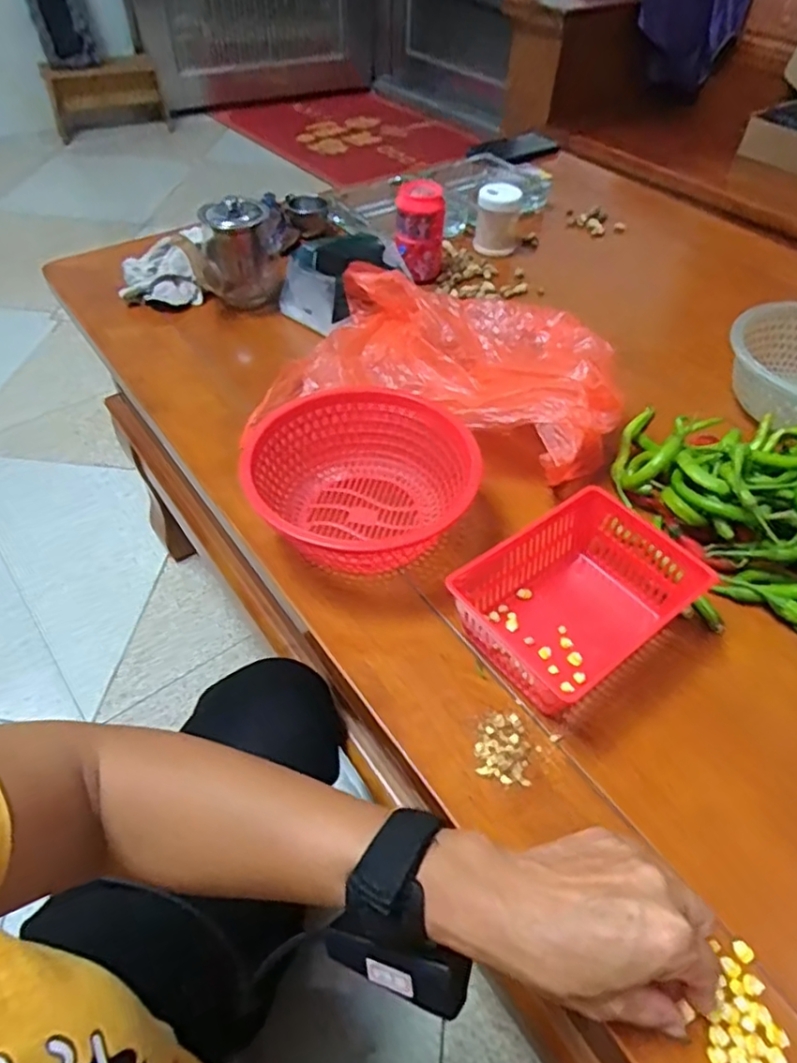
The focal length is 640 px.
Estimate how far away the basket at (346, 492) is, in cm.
51.2
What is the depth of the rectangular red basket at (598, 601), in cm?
45.8
